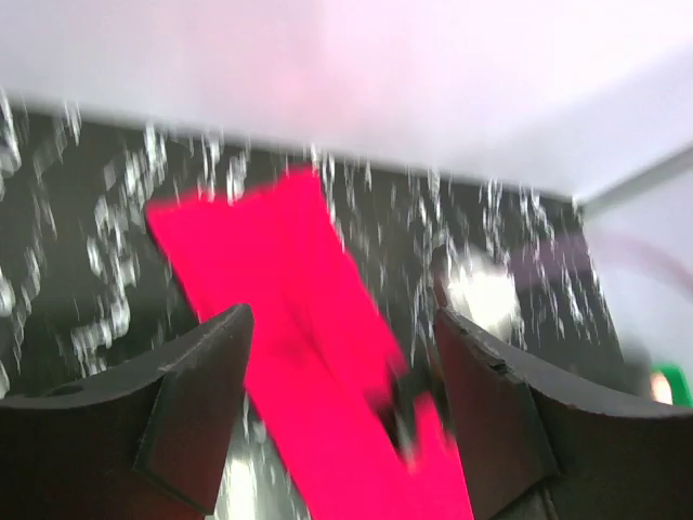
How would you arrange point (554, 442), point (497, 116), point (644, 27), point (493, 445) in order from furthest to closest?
1. point (497, 116)
2. point (644, 27)
3. point (493, 445)
4. point (554, 442)

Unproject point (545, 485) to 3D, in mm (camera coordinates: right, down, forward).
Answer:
(33, 37, 69)

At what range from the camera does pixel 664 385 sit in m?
0.75

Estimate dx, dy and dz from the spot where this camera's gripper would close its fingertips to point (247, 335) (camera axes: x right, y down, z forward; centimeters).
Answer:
(-3.3, 0.5, -0.3)

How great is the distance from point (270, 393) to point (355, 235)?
0.25 meters

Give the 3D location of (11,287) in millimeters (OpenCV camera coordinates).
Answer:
(-338, 24, 419)

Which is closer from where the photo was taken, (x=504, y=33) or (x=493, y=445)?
(x=493, y=445)

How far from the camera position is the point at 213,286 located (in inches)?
19.92

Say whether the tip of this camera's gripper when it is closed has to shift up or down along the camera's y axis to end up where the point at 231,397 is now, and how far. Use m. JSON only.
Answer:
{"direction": "down", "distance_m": 0.021}

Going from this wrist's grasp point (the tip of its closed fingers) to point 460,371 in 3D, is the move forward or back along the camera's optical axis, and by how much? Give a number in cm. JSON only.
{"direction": "back", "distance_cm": 3.0}

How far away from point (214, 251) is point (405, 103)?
323 mm

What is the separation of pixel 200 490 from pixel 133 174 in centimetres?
49.4

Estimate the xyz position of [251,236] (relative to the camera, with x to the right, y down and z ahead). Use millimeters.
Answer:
(-125, -35, 550)

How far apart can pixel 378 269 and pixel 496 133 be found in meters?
0.29

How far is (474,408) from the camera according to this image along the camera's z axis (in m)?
0.10

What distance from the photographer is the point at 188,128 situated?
1.848 ft

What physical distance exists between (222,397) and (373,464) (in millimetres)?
451

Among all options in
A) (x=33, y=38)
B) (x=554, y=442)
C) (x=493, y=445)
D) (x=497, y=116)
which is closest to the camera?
(x=554, y=442)

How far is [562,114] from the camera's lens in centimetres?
63.4

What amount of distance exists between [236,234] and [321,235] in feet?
0.39

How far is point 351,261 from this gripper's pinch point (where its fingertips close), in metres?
0.45

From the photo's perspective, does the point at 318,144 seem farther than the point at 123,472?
Yes

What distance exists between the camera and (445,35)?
0.47 meters

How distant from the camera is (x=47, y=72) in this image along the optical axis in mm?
463

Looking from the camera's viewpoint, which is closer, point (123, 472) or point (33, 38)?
point (123, 472)

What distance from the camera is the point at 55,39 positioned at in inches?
16.80

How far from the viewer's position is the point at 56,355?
0.42m
